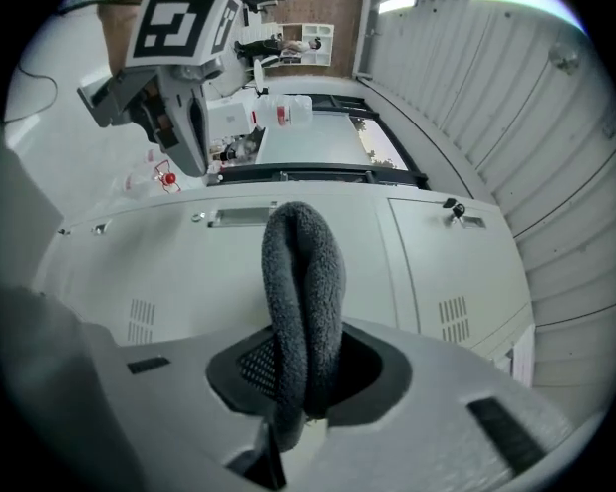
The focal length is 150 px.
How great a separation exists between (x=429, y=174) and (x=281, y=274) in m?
1.94

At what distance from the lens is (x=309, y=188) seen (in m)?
0.23

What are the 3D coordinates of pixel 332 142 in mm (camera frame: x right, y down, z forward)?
(293, -1249, 1585)

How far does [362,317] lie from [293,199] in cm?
18.4

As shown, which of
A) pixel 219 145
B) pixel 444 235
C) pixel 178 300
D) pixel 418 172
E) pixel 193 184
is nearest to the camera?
pixel 178 300

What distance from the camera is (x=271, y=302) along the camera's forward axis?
80 mm

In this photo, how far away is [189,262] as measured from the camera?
0.582 ft

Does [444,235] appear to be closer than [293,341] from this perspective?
No

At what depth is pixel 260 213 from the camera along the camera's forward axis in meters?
0.21

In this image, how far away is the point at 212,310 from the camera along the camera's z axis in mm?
156

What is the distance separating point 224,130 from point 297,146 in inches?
32.65

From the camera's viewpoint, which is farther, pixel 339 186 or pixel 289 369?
pixel 339 186

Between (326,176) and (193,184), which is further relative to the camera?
(326,176)

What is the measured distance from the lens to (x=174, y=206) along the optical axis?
0.21 meters

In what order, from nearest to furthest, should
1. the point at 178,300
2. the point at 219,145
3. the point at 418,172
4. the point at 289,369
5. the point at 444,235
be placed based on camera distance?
the point at 289,369
the point at 178,300
the point at 444,235
the point at 219,145
the point at 418,172

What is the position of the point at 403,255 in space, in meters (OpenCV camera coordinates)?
(0.133, 0.014, 0.189)

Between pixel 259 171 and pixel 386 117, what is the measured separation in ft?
7.62

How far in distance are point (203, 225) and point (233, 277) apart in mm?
100

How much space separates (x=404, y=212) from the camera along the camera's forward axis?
219mm

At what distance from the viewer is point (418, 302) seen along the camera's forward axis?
16.4 centimetres

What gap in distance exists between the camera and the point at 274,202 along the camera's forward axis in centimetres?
21.7

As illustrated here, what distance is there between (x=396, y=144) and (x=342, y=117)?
3.363 feet

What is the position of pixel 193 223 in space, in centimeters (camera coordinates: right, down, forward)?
(-17.8, -3.4, 20.2)
